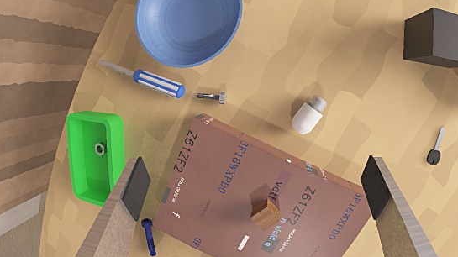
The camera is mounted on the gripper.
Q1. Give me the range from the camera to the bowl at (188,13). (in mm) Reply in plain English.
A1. Looking through the camera, the bowl at (188,13) is about 291 millimetres away.

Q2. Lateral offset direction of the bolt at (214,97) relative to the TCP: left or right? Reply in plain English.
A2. Aligning the TCP with the bolt at (214,97) requires a shift to the left.

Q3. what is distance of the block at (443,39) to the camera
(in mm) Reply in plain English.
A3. The picture puts the block at (443,39) at a depth of 207 millimetres.

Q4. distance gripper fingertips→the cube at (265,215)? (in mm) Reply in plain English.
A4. Distance from the claw tips to the cube at (265,215) is estimated at 168 millimetres.

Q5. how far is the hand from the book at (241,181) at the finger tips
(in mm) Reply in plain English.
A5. Distance from the fingertips to the book at (241,181): 175 millimetres.

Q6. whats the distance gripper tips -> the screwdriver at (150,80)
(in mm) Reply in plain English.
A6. Distance from the claw tips to the screwdriver at (150,80) is estimated at 226 millimetres.

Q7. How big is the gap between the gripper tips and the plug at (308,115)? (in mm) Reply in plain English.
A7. The plug at (308,115) lies roughly 173 millimetres from the fingertips.

